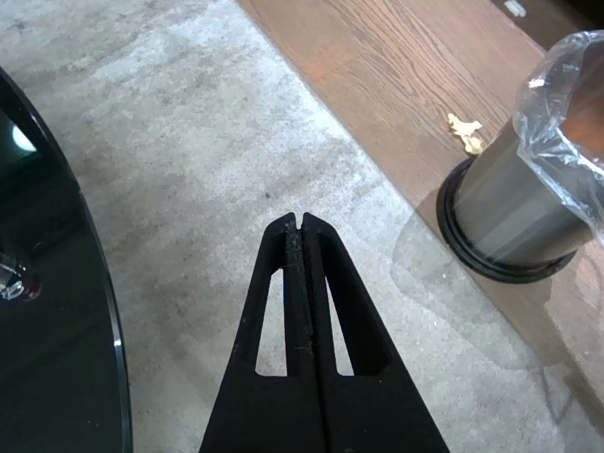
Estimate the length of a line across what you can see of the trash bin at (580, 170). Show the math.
Physical size ≈ 27.6 cm
Endpoints: (580, 33), (580, 246)
Size in the image = 246 - 33 = 213 px
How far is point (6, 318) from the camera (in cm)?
30.4
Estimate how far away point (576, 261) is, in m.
0.771
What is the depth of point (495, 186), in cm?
64.8
